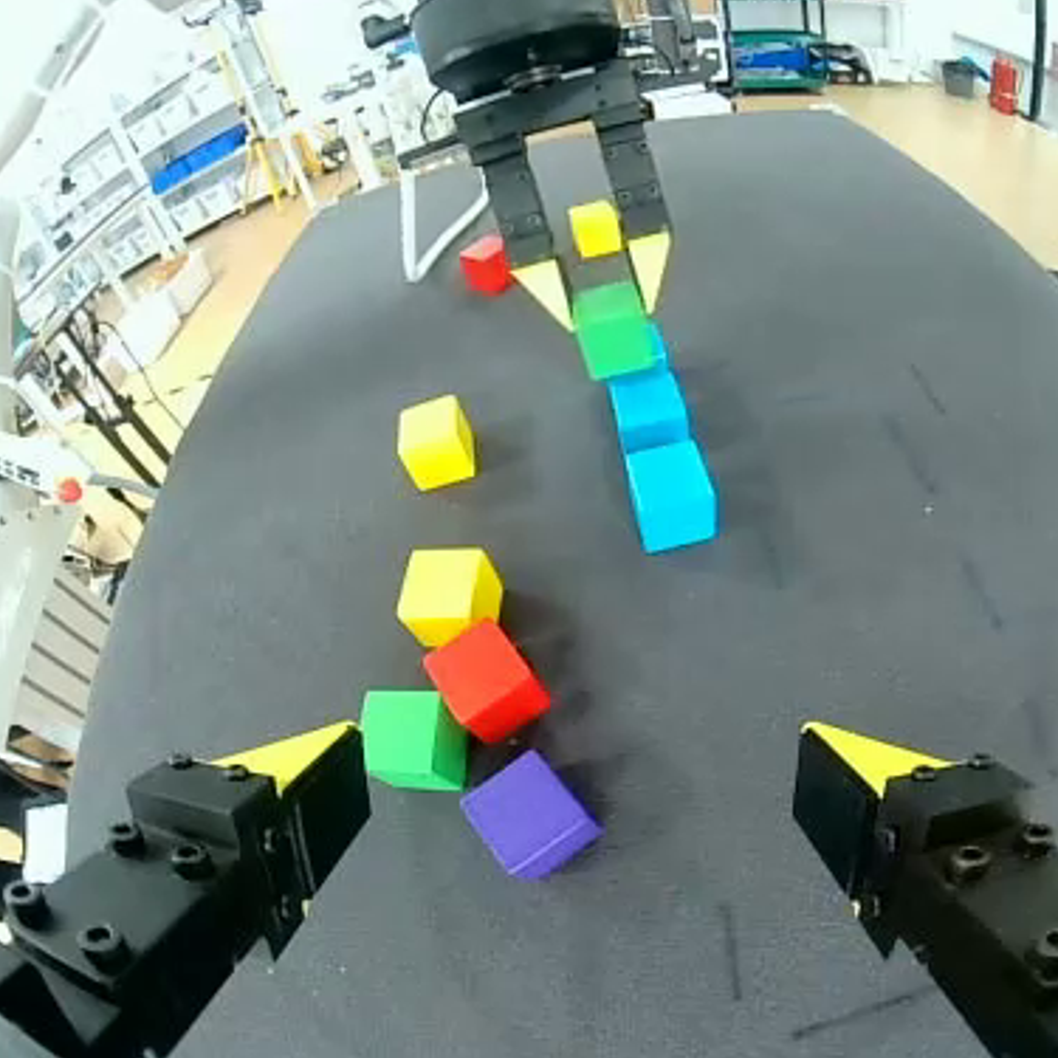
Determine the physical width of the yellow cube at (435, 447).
About 3.5 cm.
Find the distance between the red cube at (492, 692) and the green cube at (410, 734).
About 3.2 cm.
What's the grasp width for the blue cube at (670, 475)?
About 3.2 cm.
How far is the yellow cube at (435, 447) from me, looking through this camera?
About 27.2 cm.
